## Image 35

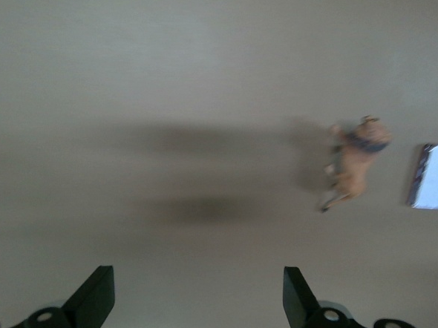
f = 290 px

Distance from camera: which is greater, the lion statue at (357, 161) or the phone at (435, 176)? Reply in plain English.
Between the phone at (435, 176) and the lion statue at (357, 161), the one that lies farther from the camera is the phone.

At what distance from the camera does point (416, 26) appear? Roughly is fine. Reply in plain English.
Point (416, 26) has a depth from the camera of 0.33 m.

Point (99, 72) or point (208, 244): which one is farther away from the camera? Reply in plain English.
Out of point (99, 72) and point (208, 244), the one further from the camera is point (208, 244).

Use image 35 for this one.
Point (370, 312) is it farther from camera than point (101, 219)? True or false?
true

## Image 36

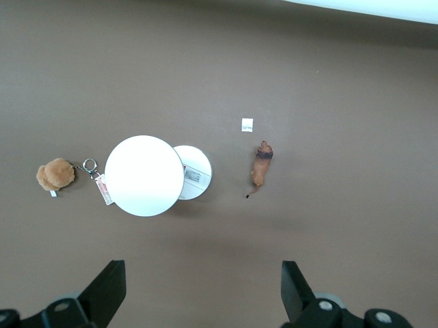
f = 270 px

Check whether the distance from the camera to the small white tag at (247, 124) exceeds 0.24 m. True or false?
true

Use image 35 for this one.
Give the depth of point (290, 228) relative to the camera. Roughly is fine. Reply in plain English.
Seen from the camera, point (290, 228) lies at a depth of 0.38 m.

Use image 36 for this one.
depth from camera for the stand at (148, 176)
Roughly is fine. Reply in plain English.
The stand at (148, 176) is at a depth of 0.38 m.

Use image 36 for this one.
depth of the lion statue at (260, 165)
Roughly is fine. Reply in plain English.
The lion statue at (260, 165) has a depth from the camera of 0.54 m.

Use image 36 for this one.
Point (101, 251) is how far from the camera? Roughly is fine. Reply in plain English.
Judging by eye, point (101, 251) is 0.61 m from the camera.

